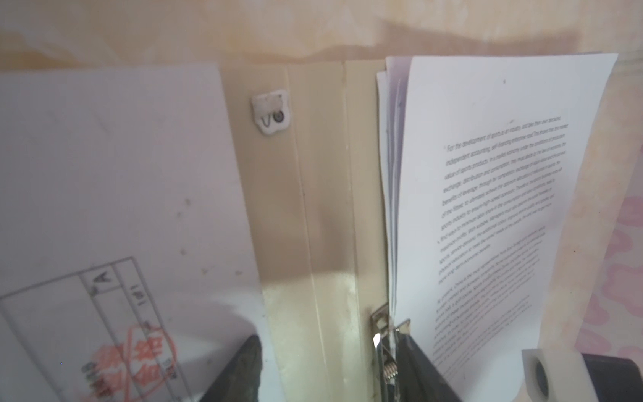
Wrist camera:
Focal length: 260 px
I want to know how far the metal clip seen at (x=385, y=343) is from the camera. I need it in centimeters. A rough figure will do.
12
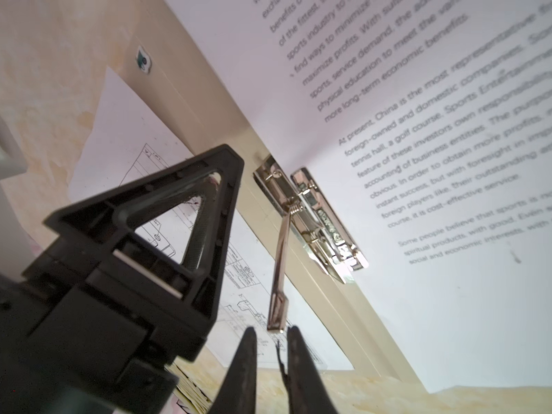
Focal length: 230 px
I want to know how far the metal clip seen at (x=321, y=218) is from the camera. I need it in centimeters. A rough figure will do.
15
